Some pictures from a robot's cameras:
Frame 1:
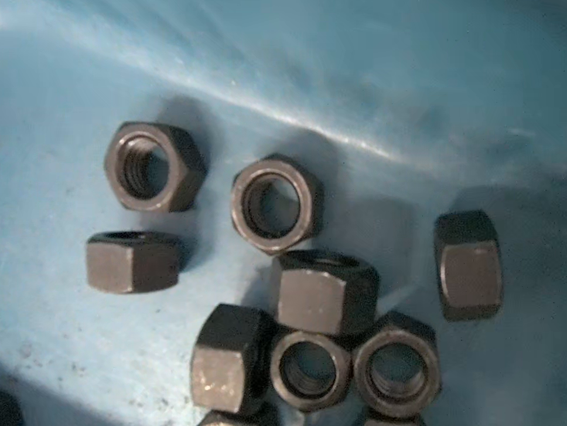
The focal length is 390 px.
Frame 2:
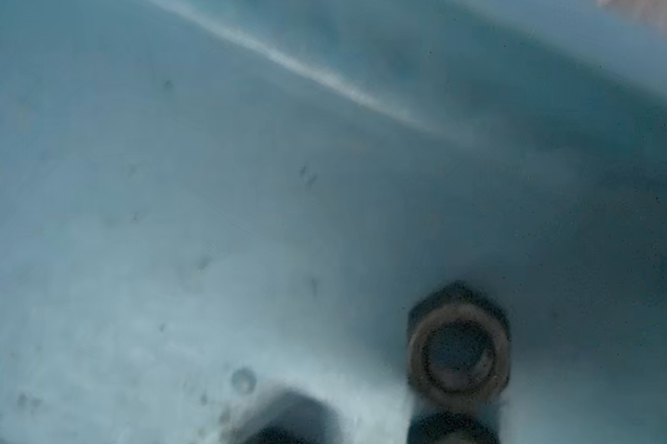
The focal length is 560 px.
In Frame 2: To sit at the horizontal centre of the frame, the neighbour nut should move left.
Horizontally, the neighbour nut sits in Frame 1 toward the left.
